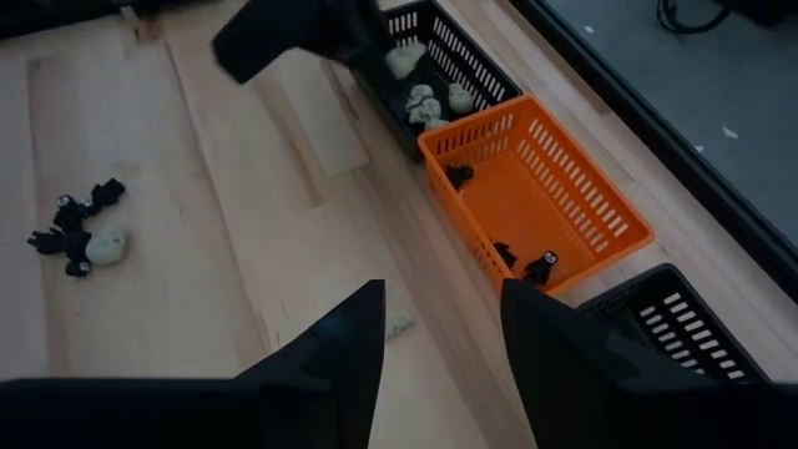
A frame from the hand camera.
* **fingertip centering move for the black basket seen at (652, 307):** 171 millimetres right and 101 millimetres down
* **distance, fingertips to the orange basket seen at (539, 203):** 274 millimetres
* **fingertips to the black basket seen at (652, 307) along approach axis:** 158 millimetres
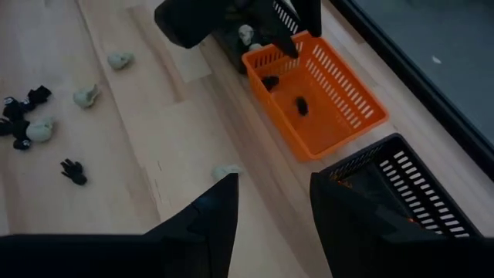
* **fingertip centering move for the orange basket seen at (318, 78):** 88 millimetres right and 14 millimetres up
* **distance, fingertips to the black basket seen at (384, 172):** 251 millimetres
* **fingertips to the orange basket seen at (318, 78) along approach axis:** 269 millimetres
